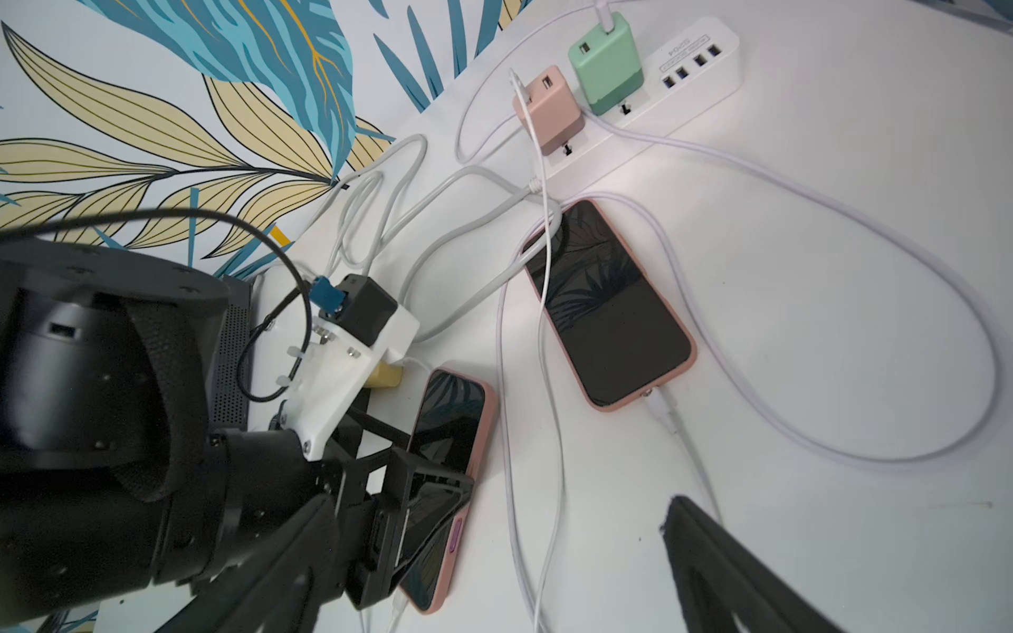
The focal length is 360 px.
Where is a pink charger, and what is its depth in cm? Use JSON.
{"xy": [554, 108], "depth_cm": 26.6}
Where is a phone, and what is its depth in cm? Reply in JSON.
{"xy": [628, 344], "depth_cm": 23.1}
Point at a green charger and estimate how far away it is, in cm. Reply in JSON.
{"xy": [603, 54], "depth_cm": 24.5}
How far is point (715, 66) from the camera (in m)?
0.24
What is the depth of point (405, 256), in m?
0.42
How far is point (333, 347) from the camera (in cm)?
20.0
